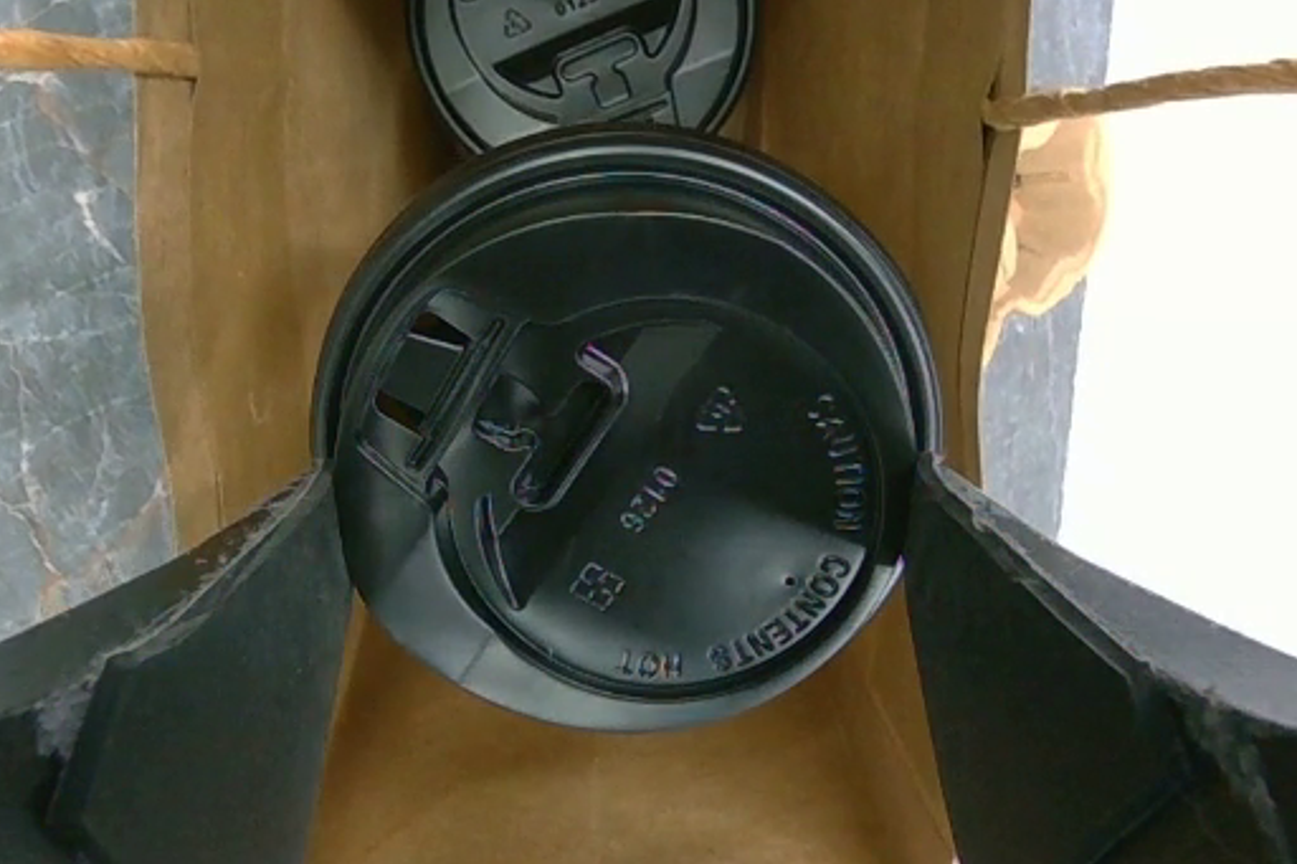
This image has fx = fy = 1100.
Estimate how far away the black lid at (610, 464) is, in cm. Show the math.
Real size ≈ 8.3 cm
Opposite edges: (538, 714), (705, 137)
Size in pixels = √((705 - 538)² + (714 - 137)²) = 601 px
Depth = focal length × real size / size in pixels = 1100 × 8.3 / 601 = 15.2 cm
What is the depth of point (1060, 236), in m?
0.596
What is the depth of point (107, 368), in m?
0.341
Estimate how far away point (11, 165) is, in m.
0.311
